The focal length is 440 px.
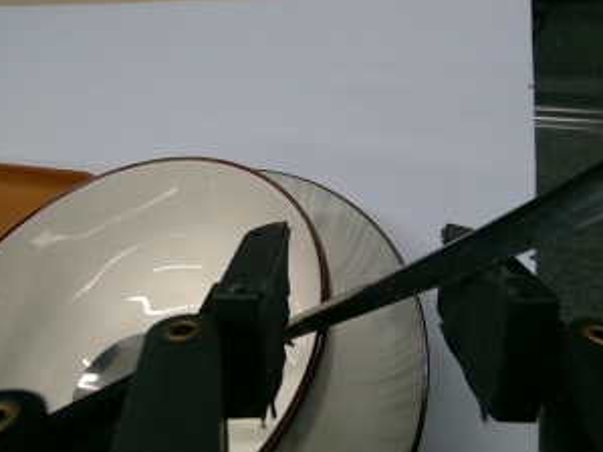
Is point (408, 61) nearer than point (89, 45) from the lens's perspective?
Yes

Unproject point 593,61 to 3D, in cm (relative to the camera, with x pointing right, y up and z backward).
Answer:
(95.1, 53.5, -137.0)

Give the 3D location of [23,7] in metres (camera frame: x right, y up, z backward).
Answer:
(-0.302, 0.238, -0.486)

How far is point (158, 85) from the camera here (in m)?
0.33

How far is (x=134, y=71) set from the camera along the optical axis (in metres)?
0.35

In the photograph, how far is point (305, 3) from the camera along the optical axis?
374 mm

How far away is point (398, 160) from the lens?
236 mm

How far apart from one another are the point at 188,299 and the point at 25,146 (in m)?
0.23

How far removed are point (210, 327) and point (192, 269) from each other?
9.8 centimetres

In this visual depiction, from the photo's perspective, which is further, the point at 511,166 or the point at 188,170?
the point at 511,166

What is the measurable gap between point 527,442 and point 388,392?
0.05 m

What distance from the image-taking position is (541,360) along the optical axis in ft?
0.23

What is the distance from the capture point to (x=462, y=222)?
0.20 meters

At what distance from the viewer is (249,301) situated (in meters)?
0.07

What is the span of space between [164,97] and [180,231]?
19.1 centimetres

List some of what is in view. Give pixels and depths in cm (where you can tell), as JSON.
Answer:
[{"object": "white saucer", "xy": [384, 323], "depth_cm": 16.2}, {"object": "metal spoon", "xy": [601, 188]}, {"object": "white bowl", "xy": [97, 255], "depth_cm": 15.7}]

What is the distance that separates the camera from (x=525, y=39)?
28.7cm

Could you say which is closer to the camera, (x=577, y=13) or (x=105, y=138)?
(x=105, y=138)
